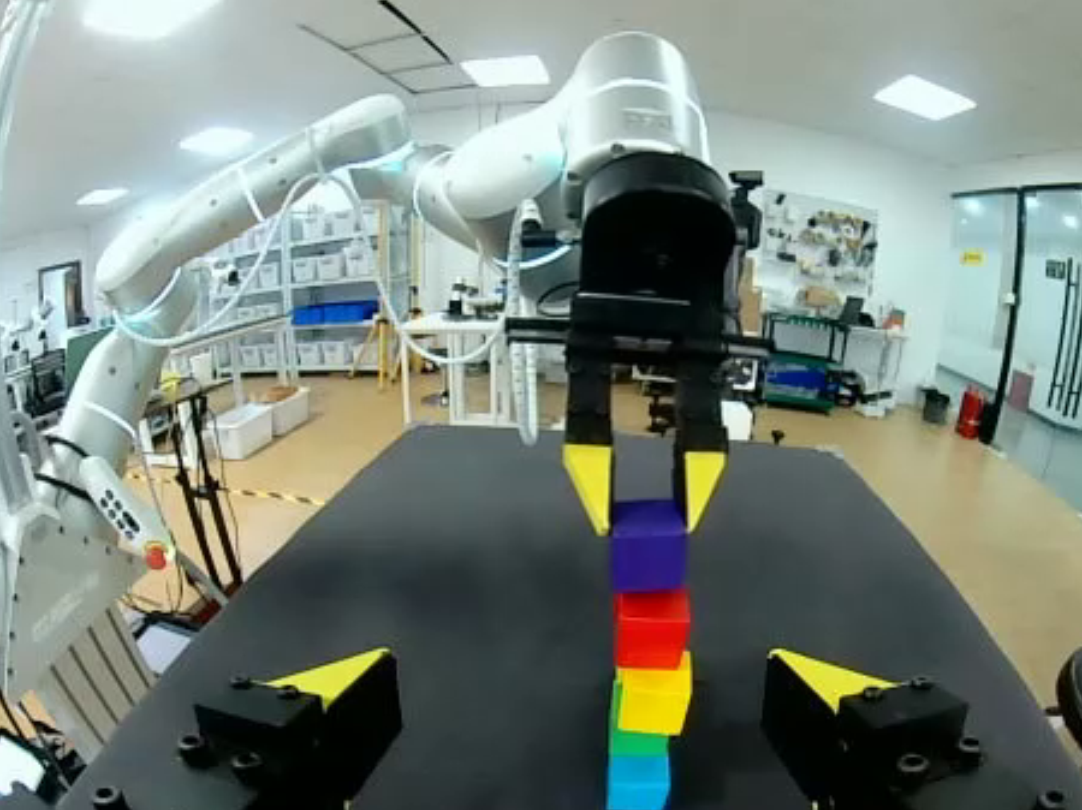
Hey, quick question: would the red cube at (x=650, y=618) be narrow enough for the gripper if the fingers open to 67 millimetres?
1. No
2. Yes
2
So if the purple cube at (x=645, y=527) were to go to where the red cube at (x=650, y=618) is, what's that move in the camera's left/right, up/down and forward/back?
1. right by 2 millimetres, up by 39 millimetres, back by 2 millimetres
2. right by 2 millimetres, down by 39 millimetres, back by 2 millimetres
2
is the yellow cube at (x=657, y=695) down or up from the purple cube at (x=645, y=527) in the photo? select one
1. down
2. up
1
